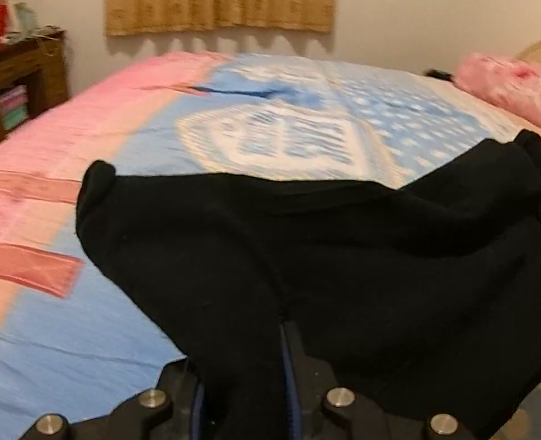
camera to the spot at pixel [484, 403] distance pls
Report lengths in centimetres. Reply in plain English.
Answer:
The spot at pixel [484, 403] lies at roughly 12 centimetres from the camera.
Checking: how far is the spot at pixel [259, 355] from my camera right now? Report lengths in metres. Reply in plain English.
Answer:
The estimated depth of the spot at pixel [259, 355] from the camera is 0.10 metres.
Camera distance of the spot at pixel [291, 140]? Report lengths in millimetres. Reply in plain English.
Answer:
In this image, the depth of the spot at pixel [291, 140] is roughly 514 millimetres.
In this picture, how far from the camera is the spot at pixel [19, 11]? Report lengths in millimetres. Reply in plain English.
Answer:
Along the camera's viewing axis, the spot at pixel [19, 11] is 1581 millimetres out.
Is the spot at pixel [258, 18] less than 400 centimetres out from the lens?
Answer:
yes
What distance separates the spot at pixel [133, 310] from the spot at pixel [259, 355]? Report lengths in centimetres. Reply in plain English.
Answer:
Taking depth into account, the spot at pixel [133, 310] and the spot at pixel [259, 355] are 17 centimetres apart.
